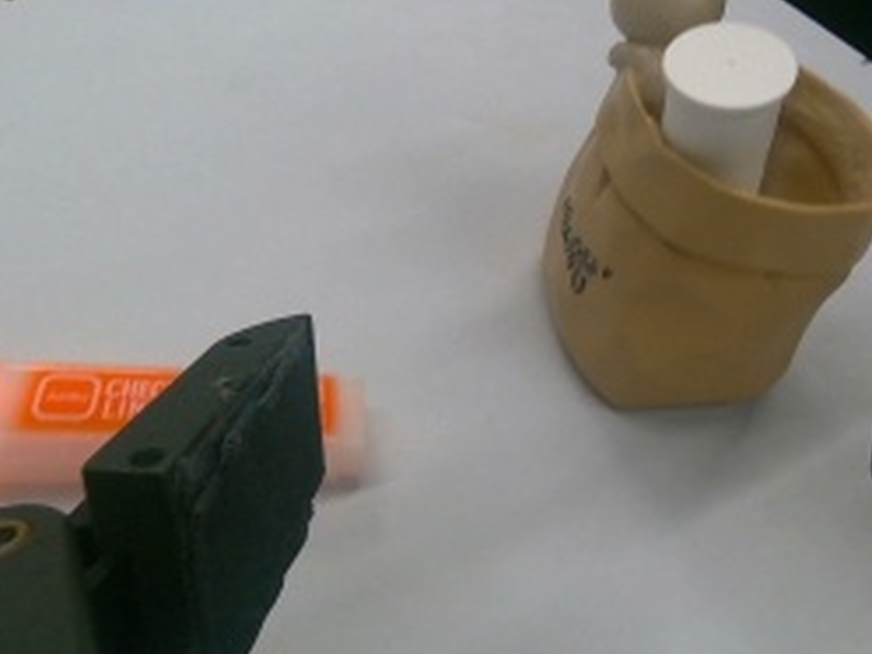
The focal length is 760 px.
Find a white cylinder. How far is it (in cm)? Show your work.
Pixel: (730, 68)
Opposite edges: (697, 162), (743, 26)
Apparent size = √((743 - 697)² + (162 - 26)²) = 144 px
Real size ≈ 3.0 cm
Depth = focal length × real size / apparent size = 760 × 3.0 / 144 = 15.8 cm
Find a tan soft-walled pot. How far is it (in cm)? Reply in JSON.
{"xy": [695, 271], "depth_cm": 17.3}
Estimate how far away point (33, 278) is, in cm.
20.4
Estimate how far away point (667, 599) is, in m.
0.177
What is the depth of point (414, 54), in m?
0.327
